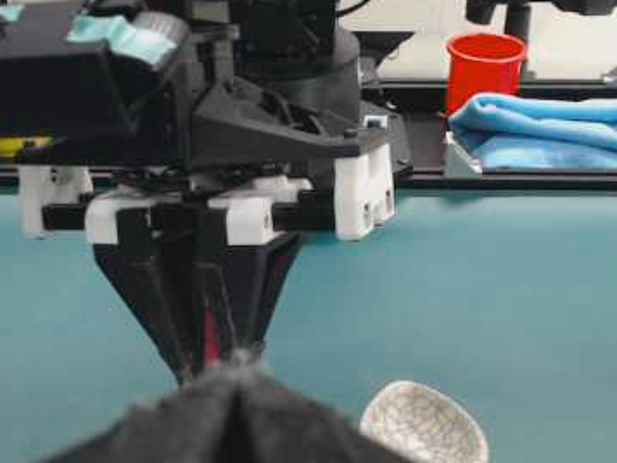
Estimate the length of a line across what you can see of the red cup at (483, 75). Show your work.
Physical span: about 5.8 cm
Edges: (446, 75), (519, 75)
Span in pixels = 519 - 446 = 73 px
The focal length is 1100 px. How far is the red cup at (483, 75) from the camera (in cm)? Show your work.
Depth = focal length * physical span / span in pixels = 1100 * 5.8 / 73 = 87.4 cm
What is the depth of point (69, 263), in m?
0.708
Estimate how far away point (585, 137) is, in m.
0.834
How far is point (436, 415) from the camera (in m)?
0.548
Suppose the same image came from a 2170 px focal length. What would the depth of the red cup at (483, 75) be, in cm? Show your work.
Depth = focal length * physical span / span in pixels = 2170 * 5.8 / 73 = 172.4 cm
